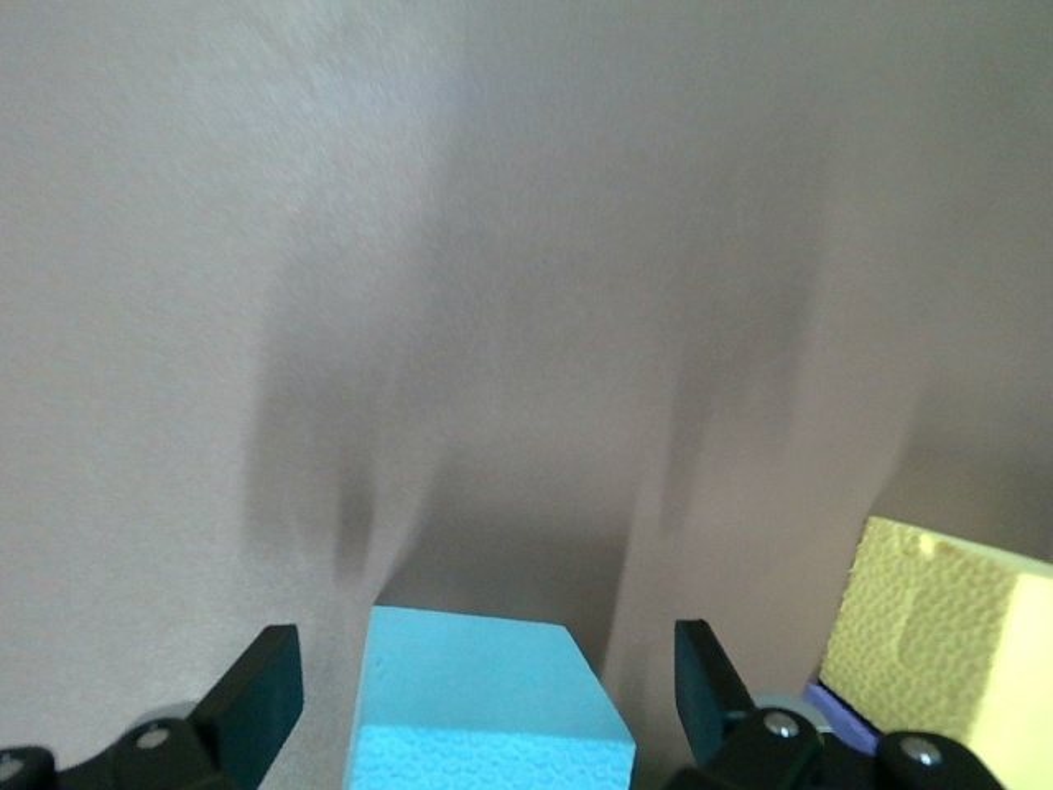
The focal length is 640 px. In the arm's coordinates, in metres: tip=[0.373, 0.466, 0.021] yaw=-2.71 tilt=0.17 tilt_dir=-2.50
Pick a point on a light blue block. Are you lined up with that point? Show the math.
Light blue block: pixel (481, 703)
Spot straight below the gripper: (478, 590)
Error right in the image ~ -0.004 m
Error up in the image ~ -0.006 m
Image right, in the arm's axes = (cos(yaw), sin(yaw)) = (cos(-2.71), sin(-2.71)) = (-0.908, -0.418)
Image up, in the arm's axes = (-sin(yaw), cos(yaw)) = (0.418, -0.908)
Move = error right * image right + error up * image up = -0.004 * (-0.908, -0.418) + (-0.006) * (0.418, -0.908) = (0.001, 0.007) m
New position = tip + move = (0.373, 0.466) + (0.001, 0.007) = (0.374, 0.473) m
Distance to move = sqrt(0.001**2 + 0.007**2) = 0.007 m
Lined up (within 0.02 m)? 0.007 < 0.02, so yes
